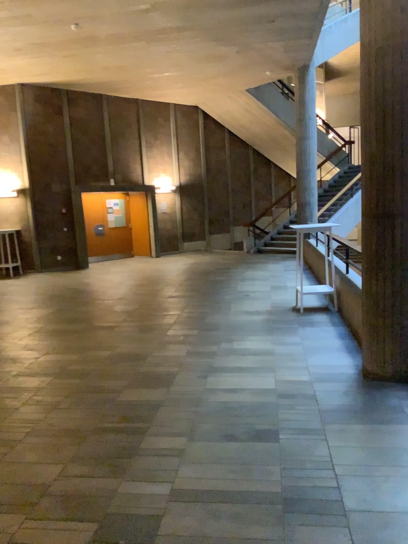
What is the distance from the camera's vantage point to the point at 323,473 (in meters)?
2.55

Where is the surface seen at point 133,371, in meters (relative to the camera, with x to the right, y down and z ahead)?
(-0.65, 1.00, 4.27)

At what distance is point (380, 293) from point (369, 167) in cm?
102

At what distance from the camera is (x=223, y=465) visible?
2.67m

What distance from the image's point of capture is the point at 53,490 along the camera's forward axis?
2.52 m

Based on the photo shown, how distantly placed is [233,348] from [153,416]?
5.36ft

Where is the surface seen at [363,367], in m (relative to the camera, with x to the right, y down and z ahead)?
(1.38, 0.87, 3.90)

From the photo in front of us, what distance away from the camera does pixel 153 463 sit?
2.73 m

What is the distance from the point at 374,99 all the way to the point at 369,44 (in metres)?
0.43

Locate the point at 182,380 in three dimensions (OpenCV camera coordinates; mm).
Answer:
(-180, 1011, 4016)

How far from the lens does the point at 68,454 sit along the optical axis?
9.44ft

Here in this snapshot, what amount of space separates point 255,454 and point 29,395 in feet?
6.80

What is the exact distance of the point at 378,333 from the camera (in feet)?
12.2

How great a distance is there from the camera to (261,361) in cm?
439

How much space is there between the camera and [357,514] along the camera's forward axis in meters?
2.22

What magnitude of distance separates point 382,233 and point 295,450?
1874mm

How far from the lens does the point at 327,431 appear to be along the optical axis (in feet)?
9.84

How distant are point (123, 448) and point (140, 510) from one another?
63cm
